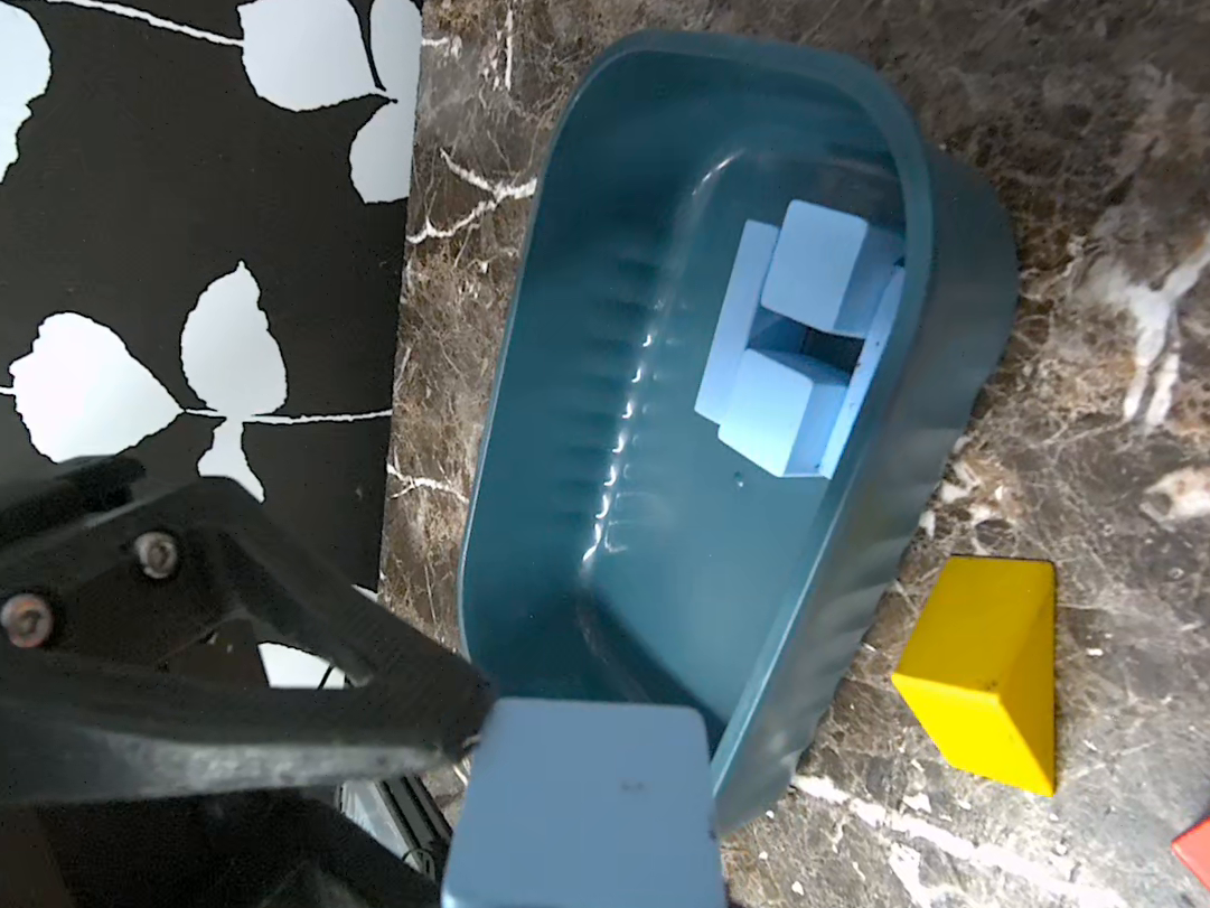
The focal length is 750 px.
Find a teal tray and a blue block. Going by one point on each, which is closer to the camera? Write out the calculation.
Teal tray: pixel (682, 577), depth ~ 31.0 cm
Blue block: pixel (584, 898), depth ~ 7.9 cm
Comparison: 7.9 < 31.0
Closer: blue block
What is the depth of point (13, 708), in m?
0.09
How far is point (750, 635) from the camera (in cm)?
27.9
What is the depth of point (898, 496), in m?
0.20
